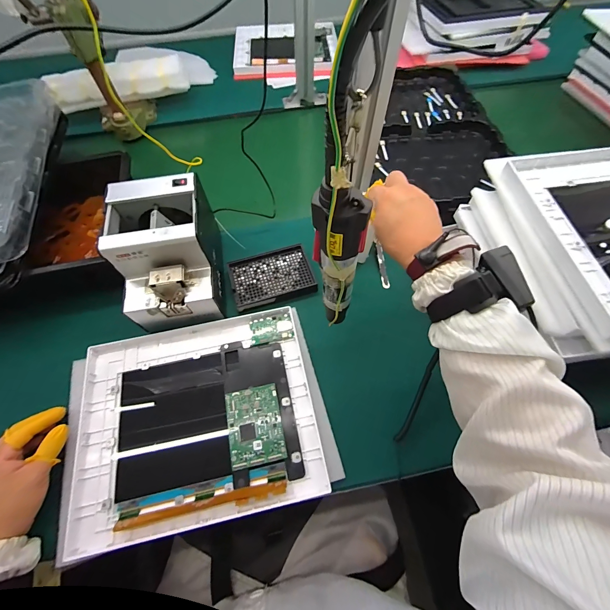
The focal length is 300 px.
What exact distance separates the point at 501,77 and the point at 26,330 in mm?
1446

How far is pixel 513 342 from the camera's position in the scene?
26.1cm

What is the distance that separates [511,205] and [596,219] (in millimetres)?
811

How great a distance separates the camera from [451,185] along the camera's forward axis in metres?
0.589

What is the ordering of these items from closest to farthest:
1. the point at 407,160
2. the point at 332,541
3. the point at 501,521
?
the point at 501,521, the point at 332,541, the point at 407,160

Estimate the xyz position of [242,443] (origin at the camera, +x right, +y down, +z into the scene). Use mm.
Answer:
(-82, 180, 386)

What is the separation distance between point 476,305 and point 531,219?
7.40 inches

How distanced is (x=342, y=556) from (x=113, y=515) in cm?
35.0

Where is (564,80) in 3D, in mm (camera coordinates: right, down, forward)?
(718, -620, 819)

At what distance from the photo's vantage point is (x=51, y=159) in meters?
0.595

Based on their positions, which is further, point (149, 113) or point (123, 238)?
point (149, 113)

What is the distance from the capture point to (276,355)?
1.455ft

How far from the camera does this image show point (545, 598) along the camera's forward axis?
18.0 centimetres

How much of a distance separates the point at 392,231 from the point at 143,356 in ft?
1.335

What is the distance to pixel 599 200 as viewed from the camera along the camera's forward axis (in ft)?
2.935

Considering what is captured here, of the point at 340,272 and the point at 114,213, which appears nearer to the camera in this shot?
the point at 340,272

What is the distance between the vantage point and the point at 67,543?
13.73 inches

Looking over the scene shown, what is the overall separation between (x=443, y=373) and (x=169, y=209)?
0.455 meters

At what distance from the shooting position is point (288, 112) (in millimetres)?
780

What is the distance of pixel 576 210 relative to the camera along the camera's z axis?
936 millimetres

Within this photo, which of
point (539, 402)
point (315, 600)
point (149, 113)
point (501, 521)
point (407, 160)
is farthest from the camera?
point (149, 113)

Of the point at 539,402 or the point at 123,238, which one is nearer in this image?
the point at 539,402

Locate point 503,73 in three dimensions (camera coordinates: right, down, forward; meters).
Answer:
(0.608, -0.710, 0.909)
